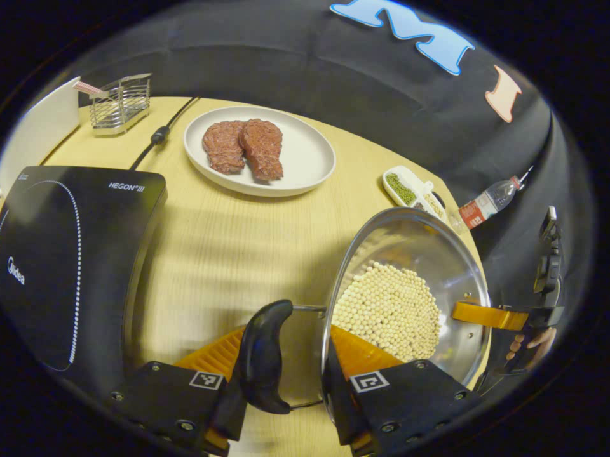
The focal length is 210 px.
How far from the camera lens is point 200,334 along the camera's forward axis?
0.13 m

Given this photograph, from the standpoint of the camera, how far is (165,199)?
0.455 feet

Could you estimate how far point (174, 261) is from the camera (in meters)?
0.15

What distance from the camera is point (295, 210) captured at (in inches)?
9.33

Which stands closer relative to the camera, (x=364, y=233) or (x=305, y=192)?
(x=364, y=233)

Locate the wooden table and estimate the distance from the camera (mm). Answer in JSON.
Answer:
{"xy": [239, 240], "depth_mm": 189}

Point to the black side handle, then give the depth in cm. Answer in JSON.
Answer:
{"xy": [262, 355], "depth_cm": 8.3}

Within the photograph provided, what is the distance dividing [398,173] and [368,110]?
211 millimetres

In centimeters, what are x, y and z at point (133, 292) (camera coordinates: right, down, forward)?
(-11.1, 4.8, 9.0)

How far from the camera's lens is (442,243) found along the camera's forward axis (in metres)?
0.23

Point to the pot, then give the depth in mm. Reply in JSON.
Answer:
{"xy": [405, 298], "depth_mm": 215}

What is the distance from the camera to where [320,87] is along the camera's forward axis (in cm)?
35.7

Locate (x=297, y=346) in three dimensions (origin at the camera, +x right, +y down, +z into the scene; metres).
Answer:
(-0.004, 0.119, 0.152)

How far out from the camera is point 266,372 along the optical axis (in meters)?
0.07

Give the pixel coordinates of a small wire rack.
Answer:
(119,105)

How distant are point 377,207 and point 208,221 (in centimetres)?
24.8

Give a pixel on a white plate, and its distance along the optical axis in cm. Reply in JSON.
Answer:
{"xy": [310, 153], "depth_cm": 30.3}

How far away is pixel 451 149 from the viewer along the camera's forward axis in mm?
507

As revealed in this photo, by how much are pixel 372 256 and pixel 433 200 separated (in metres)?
0.31

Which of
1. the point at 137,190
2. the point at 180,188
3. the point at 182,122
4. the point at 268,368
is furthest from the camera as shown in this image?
the point at 182,122

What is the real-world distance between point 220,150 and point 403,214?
232mm

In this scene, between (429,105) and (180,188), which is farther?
(429,105)

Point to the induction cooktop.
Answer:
(68, 259)
